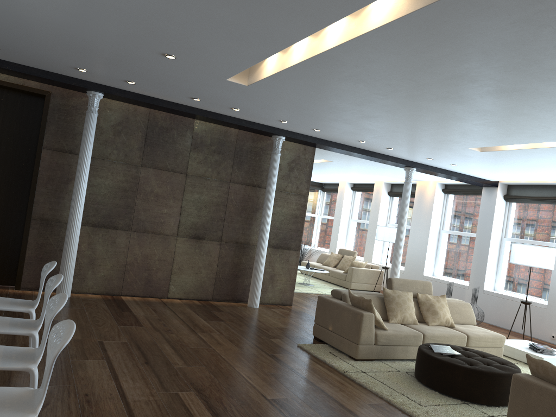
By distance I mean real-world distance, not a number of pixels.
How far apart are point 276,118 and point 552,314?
6332 mm

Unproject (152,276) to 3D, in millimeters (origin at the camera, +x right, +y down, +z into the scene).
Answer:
(-1965, 1057, 7528)

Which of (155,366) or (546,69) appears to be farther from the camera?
(155,366)

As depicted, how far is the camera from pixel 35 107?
22.6ft

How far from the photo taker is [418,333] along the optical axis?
6.04 m

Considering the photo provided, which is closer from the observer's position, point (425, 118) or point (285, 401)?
point (285, 401)

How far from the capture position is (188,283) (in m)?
7.80

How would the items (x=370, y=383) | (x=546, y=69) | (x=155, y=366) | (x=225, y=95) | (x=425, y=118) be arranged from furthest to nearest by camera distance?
(x=225, y=95)
(x=425, y=118)
(x=370, y=383)
(x=155, y=366)
(x=546, y=69)

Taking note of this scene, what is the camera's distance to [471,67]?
13.0 feet

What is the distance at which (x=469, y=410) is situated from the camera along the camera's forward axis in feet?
14.8

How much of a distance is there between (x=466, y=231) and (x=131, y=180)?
7898 millimetres

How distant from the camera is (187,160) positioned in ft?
25.2

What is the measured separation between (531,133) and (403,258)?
765cm

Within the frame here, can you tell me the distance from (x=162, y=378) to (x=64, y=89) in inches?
181

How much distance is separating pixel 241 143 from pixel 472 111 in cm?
394

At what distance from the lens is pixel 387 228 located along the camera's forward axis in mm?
11555

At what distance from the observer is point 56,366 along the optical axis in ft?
13.4

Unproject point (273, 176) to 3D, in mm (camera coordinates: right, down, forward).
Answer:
(-77, -532, 8060)

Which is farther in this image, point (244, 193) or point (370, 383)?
point (244, 193)

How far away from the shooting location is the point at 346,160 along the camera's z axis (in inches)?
415

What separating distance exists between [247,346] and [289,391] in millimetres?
1353

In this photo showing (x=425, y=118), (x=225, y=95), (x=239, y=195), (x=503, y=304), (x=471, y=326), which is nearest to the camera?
(x=425, y=118)

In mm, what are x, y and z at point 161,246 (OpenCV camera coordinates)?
(-1831, 593, 7571)
